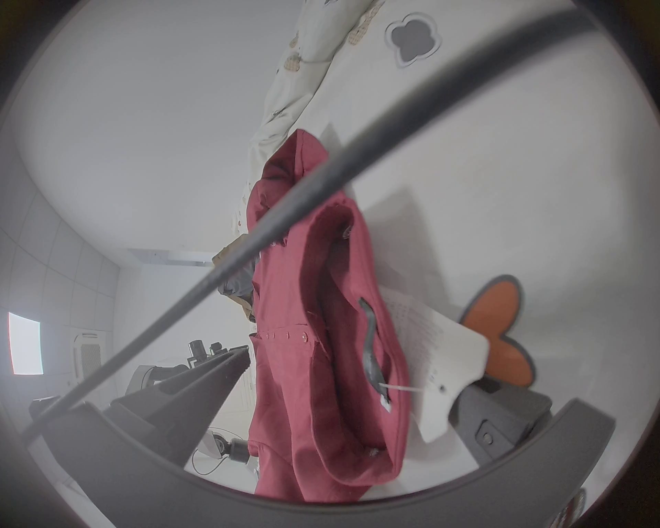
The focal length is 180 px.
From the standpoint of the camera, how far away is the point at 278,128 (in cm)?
36.4

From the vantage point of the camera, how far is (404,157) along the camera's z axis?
3.64 inches

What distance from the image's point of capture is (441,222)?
7.4 cm

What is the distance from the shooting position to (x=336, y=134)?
170 millimetres

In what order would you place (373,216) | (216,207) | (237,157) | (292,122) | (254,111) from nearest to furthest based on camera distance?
(373,216) < (292,122) < (254,111) < (237,157) < (216,207)

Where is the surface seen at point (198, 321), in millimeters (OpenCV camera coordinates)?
(-2211, 959, 2525)

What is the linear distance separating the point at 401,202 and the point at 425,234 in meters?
0.03

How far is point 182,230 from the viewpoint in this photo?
1.66 metres

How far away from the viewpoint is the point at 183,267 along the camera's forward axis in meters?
2.94

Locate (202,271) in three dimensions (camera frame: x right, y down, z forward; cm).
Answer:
(-243.0, 12.6, 299.5)

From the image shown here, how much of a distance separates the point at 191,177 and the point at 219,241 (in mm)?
1129

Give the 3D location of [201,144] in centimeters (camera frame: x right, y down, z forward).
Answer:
(-77.6, -73.1, 81.2)

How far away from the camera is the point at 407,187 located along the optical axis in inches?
3.63

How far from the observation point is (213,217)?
5.069ft

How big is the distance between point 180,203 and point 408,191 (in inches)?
73.53

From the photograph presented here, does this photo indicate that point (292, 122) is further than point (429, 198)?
Yes

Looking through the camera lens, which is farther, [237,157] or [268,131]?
[237,157]

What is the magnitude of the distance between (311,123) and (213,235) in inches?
82.58

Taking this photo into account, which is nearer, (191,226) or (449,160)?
(449,160)

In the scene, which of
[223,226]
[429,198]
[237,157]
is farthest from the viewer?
[223,226]

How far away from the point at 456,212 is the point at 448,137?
3.8cm

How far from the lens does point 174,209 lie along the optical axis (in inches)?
51.29
